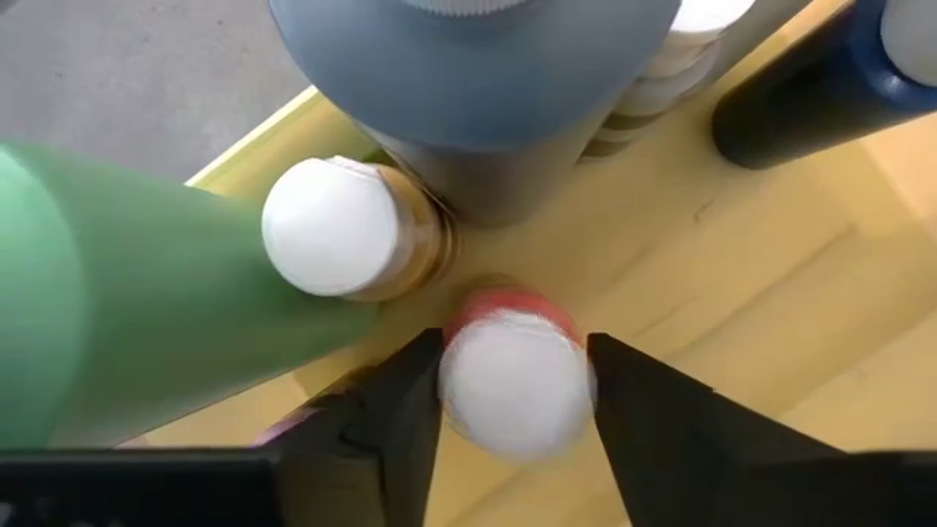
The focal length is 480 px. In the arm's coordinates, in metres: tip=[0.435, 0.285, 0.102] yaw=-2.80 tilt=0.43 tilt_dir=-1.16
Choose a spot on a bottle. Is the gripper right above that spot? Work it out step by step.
Bottle: at (844, 87)
Where the gripper would land: (516, 350)
Gap right in the picture ≈ 0.081 m
Gap up in the picture ≈ 0.063 m
Picture right, in the arm's axes = (cos(yaw), sin(yaw)) = (cos(-2.80), sin(-2.80)) = (-0.942, -0.335)
Picture up, in the arm's axes = (-sin(yaw), cos(yaw)) = (0.335, -0.942)
Move = gap right × picture right + gap up × picture up = 0.081 × (-0.942, -0.335) + 0.063 × (0.335, -0.942) = (-0.055, -0.086) m
New position = tip + move = (0.435, 0.285) + (-0.055, -0.086) = (0.380, 0.199) m
Length of the move = √((-0.055)² + (-0.086)²) = 0.102 m
Lined up (within 0.02 m)? 0.102 ≥ 0.02, so no
